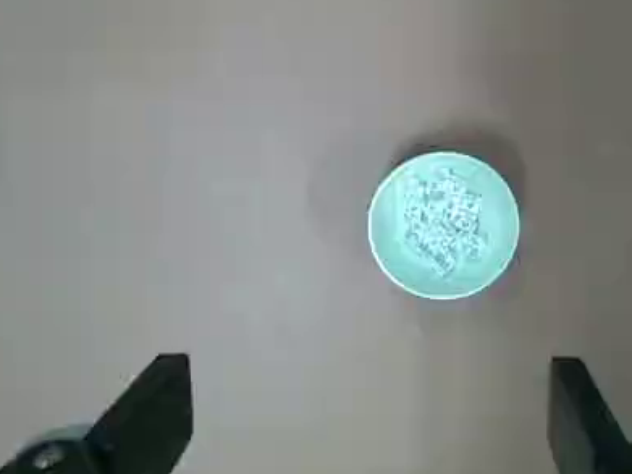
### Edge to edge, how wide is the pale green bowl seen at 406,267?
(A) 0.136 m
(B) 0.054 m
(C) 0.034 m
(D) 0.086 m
A

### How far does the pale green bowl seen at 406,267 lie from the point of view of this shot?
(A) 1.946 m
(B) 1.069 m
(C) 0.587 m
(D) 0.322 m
C

